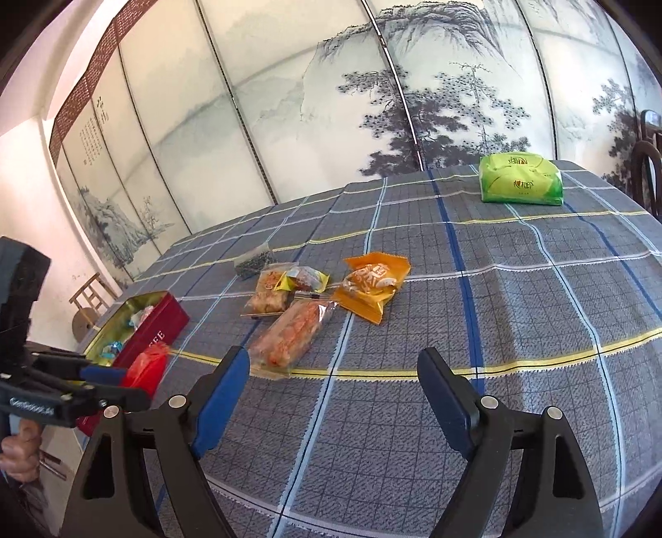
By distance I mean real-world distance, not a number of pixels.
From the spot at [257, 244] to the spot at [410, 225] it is 283 millimetres.
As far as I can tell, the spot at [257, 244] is 464 millimetres from the camera.
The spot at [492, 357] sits 144 millimetres from the camera.
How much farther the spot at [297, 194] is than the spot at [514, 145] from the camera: 276 millimetres.
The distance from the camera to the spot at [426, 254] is 265 millimetres.
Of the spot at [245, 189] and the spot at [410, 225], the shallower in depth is the spot at [410, 225].
